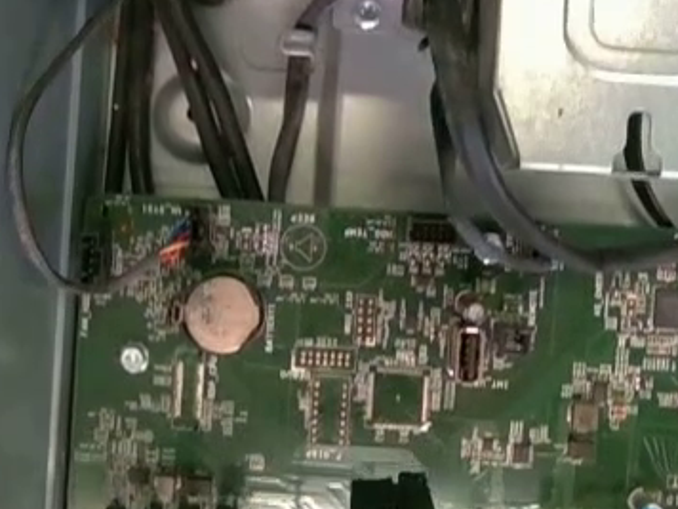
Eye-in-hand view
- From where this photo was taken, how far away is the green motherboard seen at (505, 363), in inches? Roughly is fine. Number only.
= 8
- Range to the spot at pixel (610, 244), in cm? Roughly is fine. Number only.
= 20
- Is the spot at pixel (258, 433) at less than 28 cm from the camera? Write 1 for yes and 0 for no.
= 1
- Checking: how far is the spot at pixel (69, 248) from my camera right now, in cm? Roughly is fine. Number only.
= 20
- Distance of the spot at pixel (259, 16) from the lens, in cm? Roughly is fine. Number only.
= 22
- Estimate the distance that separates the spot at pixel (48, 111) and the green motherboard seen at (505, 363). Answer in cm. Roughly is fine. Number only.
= 13
